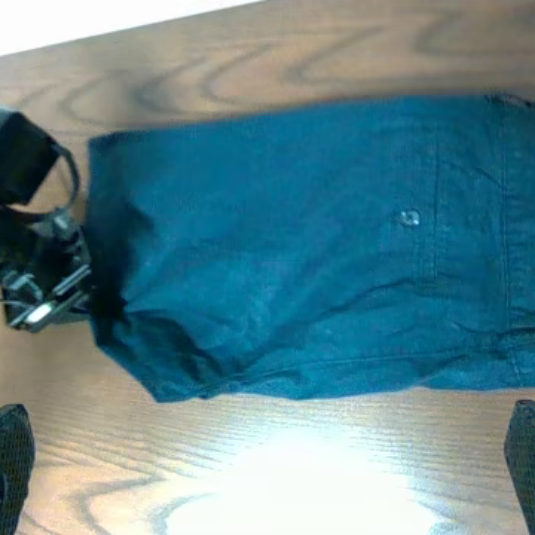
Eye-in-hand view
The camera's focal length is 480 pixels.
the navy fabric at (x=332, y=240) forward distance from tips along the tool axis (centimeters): 34.6
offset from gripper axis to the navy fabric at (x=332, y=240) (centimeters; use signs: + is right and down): 5.9, 9.4
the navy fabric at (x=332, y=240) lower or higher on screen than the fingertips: higher
